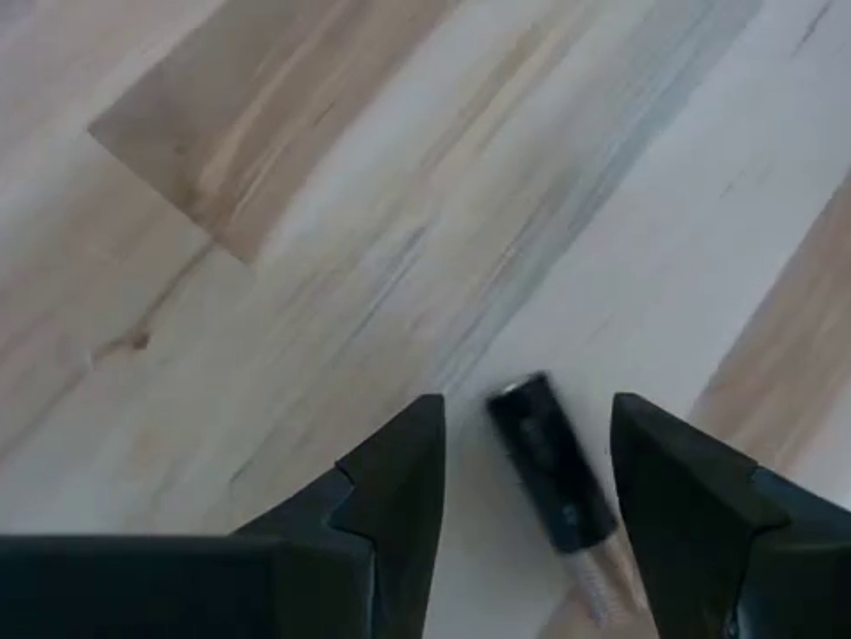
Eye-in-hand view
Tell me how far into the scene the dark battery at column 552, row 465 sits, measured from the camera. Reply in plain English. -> The dark battery at column 552, row 465 has a depth from the camera of 11.1 centimeters.
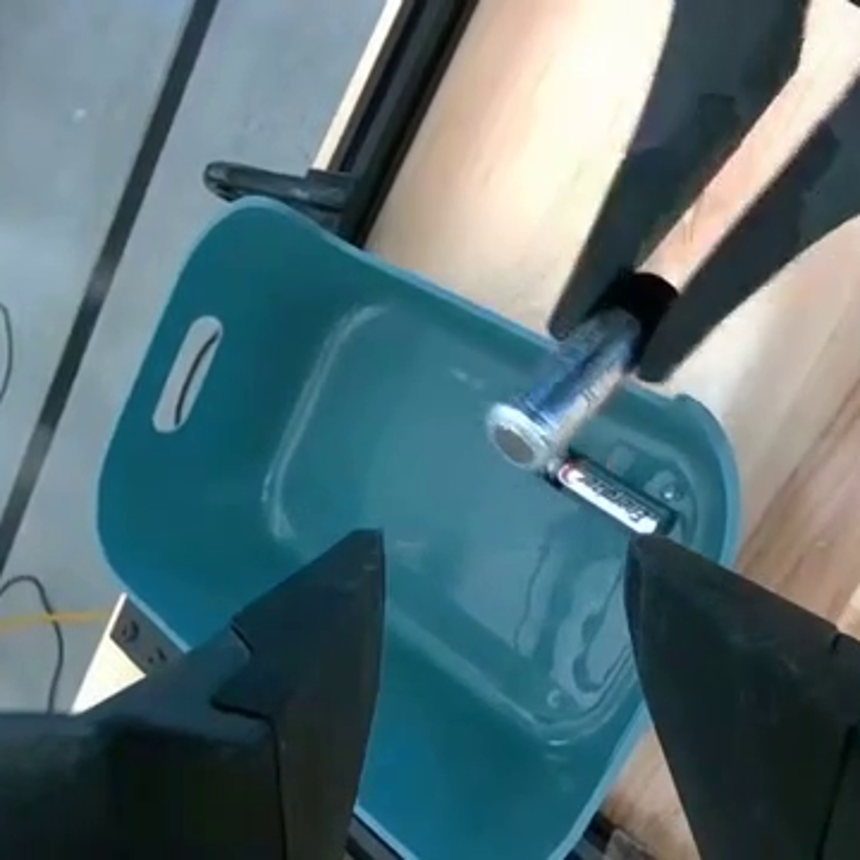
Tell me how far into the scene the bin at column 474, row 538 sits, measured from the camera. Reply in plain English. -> The bin at column 474, row 538 has a depth from the camera of 29.5 centimeters.
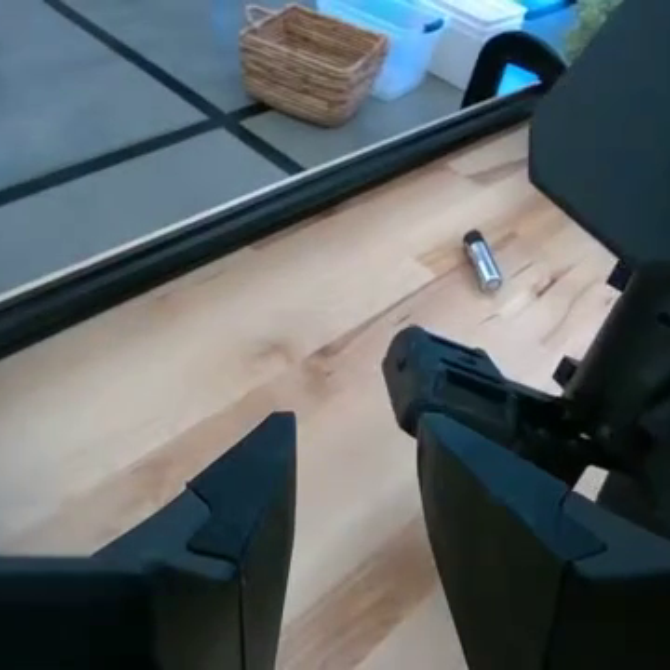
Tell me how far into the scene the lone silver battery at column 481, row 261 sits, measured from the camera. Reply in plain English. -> The lone silver battery at column 481, row 261 has a depth from the camera of 40.1 centimeters.
